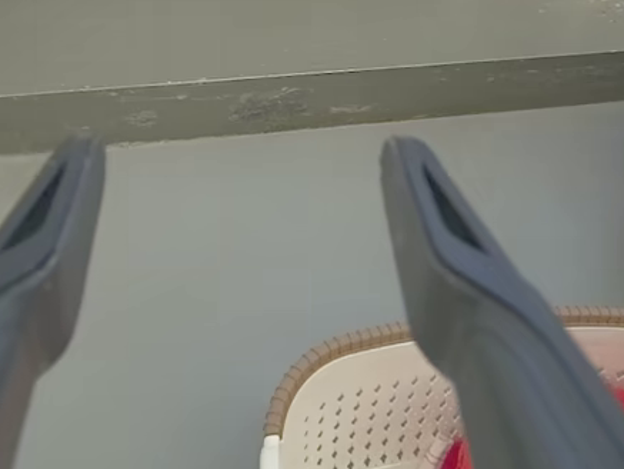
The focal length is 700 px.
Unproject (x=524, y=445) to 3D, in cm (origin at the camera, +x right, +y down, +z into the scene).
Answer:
(2.0, 1.9, 7.2)

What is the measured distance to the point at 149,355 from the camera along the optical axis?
572mm

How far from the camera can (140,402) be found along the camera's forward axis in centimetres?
54.7

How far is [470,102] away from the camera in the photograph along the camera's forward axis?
2.611 feet

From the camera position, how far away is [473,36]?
31.08 inches

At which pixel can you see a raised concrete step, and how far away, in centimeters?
(190,59), 71.3 centimeters

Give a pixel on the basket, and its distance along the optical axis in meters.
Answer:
[361,431], 0.498 meters

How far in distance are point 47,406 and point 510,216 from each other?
0.454 metres

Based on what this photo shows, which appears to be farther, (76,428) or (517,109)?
(517,109)

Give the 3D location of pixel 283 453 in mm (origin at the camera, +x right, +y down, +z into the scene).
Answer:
(-17, 121, 417)

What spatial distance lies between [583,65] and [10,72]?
0.621m

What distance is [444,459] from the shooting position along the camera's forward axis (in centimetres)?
51.1

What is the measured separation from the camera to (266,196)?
696mm

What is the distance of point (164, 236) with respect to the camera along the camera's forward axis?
2.129ft

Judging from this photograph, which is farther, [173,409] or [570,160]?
[570,160]

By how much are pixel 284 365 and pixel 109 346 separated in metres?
0.142

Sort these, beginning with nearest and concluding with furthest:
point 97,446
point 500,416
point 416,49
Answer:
point 500,416, point 97,446, point 416,49

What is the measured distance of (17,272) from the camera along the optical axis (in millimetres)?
80

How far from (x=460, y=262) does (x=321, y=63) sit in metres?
0.665
